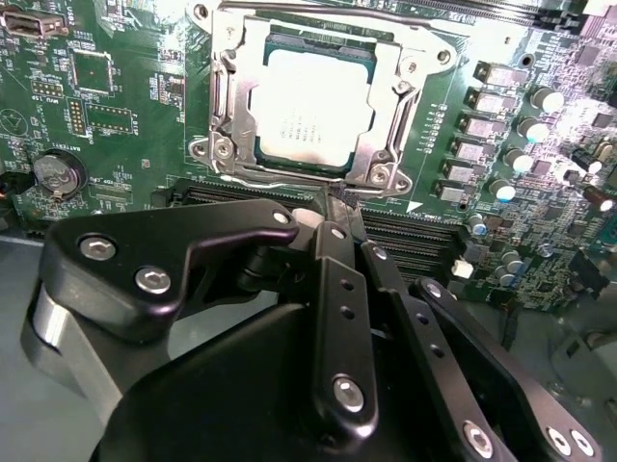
As far as I can tell, the lowered cpu cover at (388, 107) is 6.0in from the camera.
Measured from the camera, the spot at pixel (285, 142) is 6.3in away.
The spot at pixel (384, 442) sits 2.6in from the camera.
Of the spot at pixel (516, 56) and the spot at pixel (518, 226), nearest the camera position is the spot at pixel (516, 56).
Between the spot at pixel (59, 370) and the spot at pixel (564, 18), the one closer to the camera is the spot at pixel (59, 370).
From where the picture was taken, the spot at pixel (217, 94) is about 6.1in away.
